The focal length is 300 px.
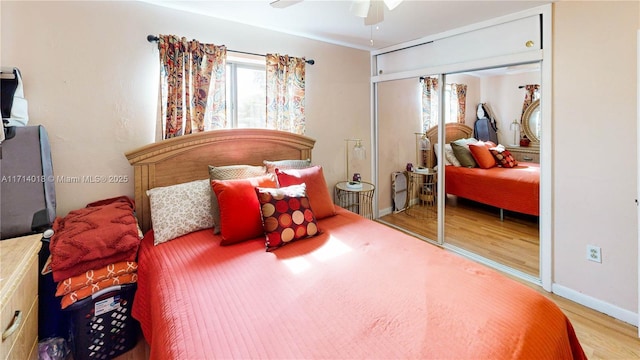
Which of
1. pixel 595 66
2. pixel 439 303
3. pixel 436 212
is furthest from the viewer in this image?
pixel 436 212

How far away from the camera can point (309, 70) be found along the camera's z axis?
322 centimetres

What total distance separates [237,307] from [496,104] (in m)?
2.82

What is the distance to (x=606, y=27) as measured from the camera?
6.54 feet

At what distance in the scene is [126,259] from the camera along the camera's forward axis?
1.80 meters

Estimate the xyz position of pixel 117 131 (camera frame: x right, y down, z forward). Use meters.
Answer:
(-1.51, -0.36, 2.20)

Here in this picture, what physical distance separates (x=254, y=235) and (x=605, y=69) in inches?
104

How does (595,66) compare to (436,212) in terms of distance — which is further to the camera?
(436,212)

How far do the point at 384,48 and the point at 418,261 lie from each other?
2.89m

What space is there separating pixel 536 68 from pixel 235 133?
256 cm

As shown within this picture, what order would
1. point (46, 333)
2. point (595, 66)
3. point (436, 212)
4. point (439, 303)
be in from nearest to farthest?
point (439, 303) < point (46, 333) < point (595, 66) < point (436, 212)

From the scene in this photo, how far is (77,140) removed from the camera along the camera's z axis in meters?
2.06

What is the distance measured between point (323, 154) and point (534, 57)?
2104 mm

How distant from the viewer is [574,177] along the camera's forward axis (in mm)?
2223

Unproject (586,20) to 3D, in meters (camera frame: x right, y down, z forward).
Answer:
(1.86, -1.12, 2.07)

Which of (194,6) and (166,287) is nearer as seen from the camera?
(166,287)

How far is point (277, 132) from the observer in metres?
2.87

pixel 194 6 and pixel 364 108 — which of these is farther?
pixel 364 108

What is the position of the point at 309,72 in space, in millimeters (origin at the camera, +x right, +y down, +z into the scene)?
(-114, -1168, 3219)

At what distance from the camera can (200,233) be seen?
2.09m

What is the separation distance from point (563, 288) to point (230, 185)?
2684 millimetres

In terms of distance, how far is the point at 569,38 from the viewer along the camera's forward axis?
85.4 inches

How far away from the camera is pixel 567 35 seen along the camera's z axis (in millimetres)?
2178
